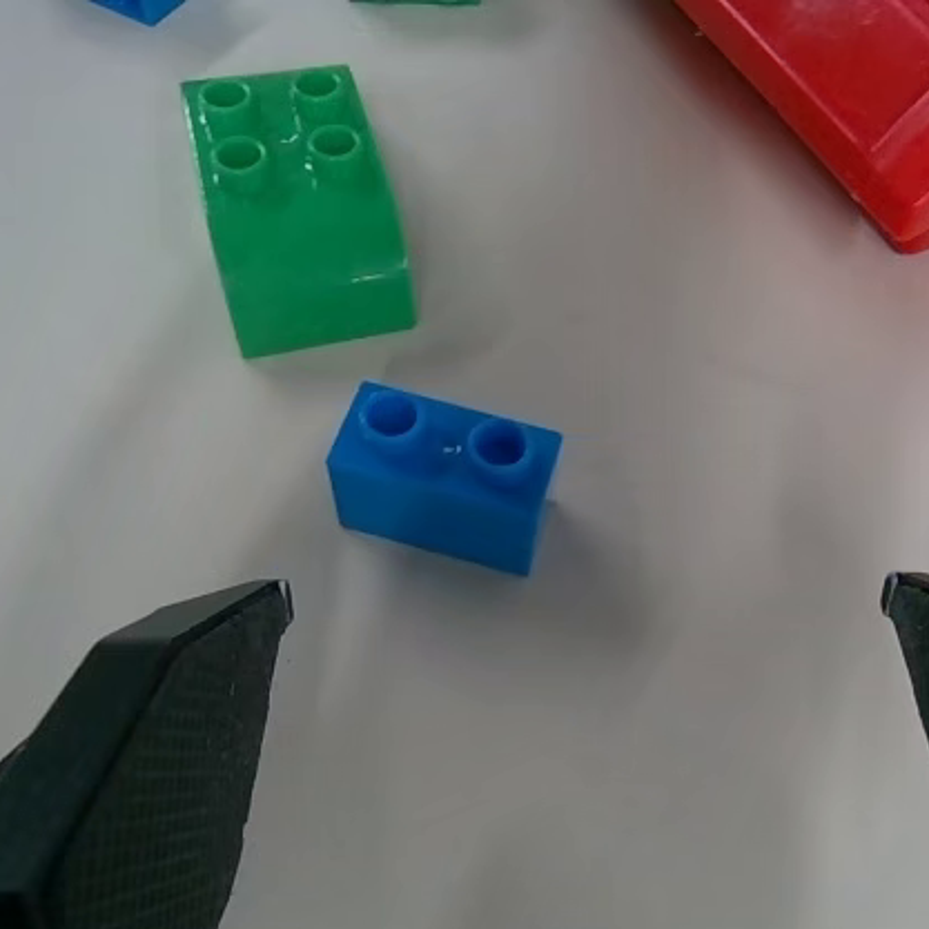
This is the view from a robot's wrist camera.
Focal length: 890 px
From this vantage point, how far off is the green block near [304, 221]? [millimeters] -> The depth is 157mm.
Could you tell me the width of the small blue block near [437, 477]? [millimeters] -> About 33mm.
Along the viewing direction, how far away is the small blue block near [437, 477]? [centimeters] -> That's 13.3cm.
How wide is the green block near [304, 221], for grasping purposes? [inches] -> 1.3in wide.
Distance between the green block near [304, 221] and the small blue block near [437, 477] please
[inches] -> approx 2.3in
